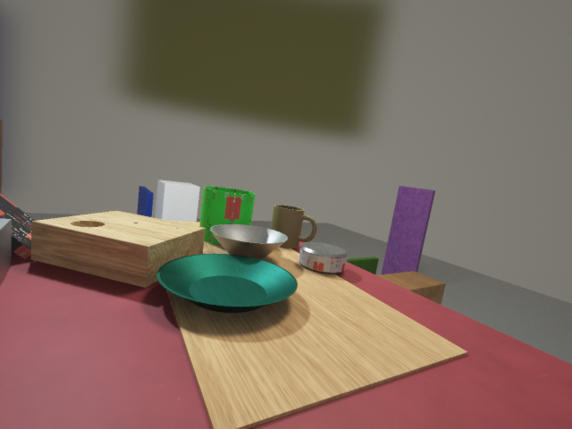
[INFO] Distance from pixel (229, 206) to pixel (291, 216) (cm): 13 centimeters
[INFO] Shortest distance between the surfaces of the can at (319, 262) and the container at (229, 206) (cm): 13 centimeters
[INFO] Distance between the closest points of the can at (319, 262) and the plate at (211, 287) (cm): 9 centimeters
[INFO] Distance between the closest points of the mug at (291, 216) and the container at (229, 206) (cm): 5 centimeters
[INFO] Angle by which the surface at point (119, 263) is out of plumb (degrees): 0°
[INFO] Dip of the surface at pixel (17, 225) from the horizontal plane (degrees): 44°
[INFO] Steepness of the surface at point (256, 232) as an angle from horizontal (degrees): 49°
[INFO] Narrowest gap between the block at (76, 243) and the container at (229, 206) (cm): 9 centimeters
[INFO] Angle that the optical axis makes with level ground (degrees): 8°
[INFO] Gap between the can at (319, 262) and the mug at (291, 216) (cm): 5 centimeters
